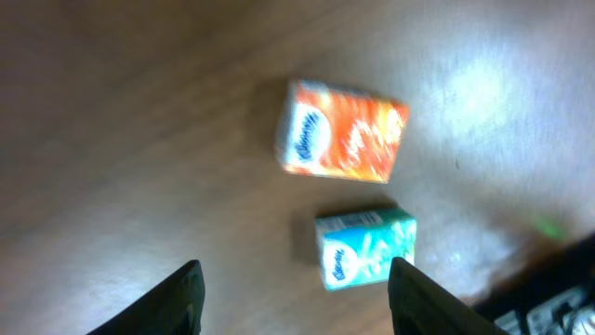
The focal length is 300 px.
fingertips to the teal tissue pack near <364, 247> under 9.8 centimetres? Yes or no? no
Give the depth of the orange tissue pack near <342, 130> relative to the camera. In centimetres, please. Roughly is fine. Don't use digits. eighteen centimetres
How far must the arm move sideways so the gripper is aligned with the orange tissue pack near <342, 130>? In centimetres, please. Roughly is fine. Don't use digits. three centimetres to the right
